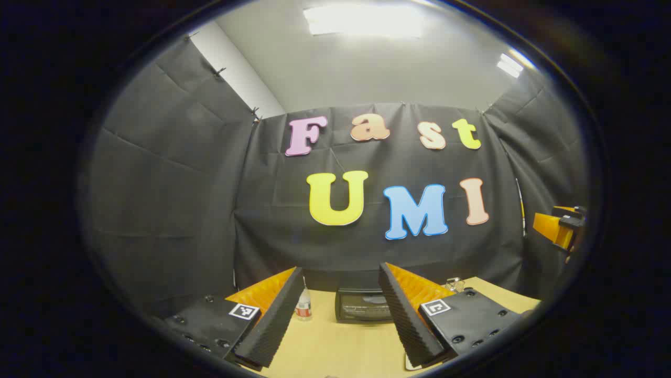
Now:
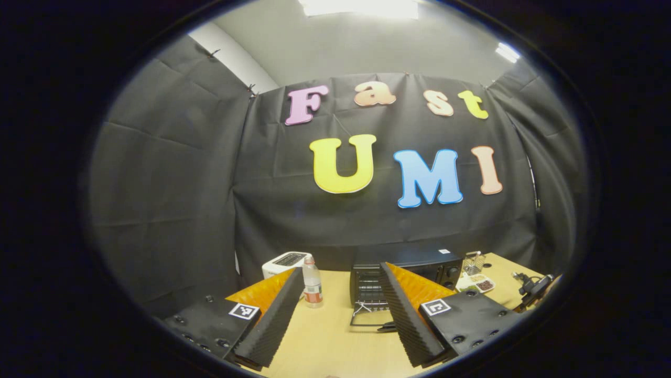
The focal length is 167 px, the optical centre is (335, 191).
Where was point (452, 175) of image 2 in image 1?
[439, 209]
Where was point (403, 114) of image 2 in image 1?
[396, 148]
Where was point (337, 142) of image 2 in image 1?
[332, 177]
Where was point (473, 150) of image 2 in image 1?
[461, 183]
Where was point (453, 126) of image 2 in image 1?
[444, 159]
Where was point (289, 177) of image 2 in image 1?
[286, 207]
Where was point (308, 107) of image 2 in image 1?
[307, 139]
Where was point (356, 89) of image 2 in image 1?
[353, 122]
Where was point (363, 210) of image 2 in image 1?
[352, 240]
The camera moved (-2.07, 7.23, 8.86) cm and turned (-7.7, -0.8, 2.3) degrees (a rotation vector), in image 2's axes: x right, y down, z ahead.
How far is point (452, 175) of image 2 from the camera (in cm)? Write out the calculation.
Same point in image 1: (439, 209)
Lens distortion: too large to triangulate
Estimated depth ≈ 73.5 cm
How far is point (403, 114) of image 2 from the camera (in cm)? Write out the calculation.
Same point in image 1: (396, 148)
Lens distortion: too large to triangulate
Estimated depth ≈ 85.0 cm
